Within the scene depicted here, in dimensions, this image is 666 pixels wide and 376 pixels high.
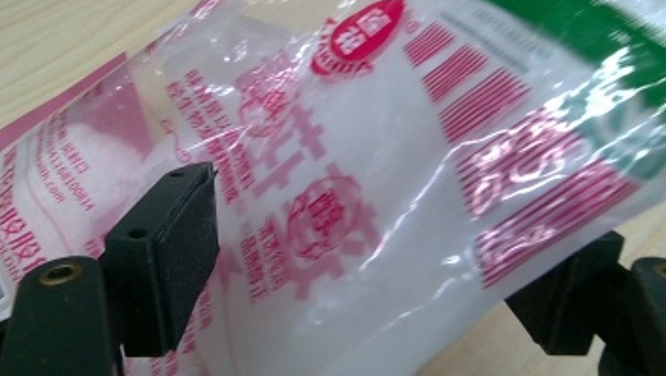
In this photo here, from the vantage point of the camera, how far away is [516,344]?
0.434ft

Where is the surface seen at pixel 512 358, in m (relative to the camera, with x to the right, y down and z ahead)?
(0.057, 0.054, 0.130)

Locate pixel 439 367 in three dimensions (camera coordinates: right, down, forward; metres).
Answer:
(0.034, 0.057, 0.129)

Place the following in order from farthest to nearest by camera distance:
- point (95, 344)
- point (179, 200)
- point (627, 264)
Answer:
point (627, 264) → point (179, 200) → point (95, 344)

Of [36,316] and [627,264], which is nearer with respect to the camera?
[36,316]

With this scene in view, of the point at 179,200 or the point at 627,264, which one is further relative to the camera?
the point at 627,264

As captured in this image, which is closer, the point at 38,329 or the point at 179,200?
the point at 38,329

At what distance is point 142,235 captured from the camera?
6.8 cm

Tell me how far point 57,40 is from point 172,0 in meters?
0.067

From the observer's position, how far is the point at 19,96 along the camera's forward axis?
0.200 m

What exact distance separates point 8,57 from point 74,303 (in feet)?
0.752

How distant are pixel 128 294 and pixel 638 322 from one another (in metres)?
0.079

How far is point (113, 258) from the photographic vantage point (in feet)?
0.217

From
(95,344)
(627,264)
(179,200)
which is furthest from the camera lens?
(627,264)

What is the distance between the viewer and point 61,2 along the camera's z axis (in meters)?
0.239

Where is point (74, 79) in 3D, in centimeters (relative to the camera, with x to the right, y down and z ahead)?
(-13.3, -5.6, 20.4)

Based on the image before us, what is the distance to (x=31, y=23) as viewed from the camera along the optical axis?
0.230 meters

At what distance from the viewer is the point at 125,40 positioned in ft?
0.715

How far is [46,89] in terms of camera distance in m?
0.201

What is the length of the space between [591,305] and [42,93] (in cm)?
24.1

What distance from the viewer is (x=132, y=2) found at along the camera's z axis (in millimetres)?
236
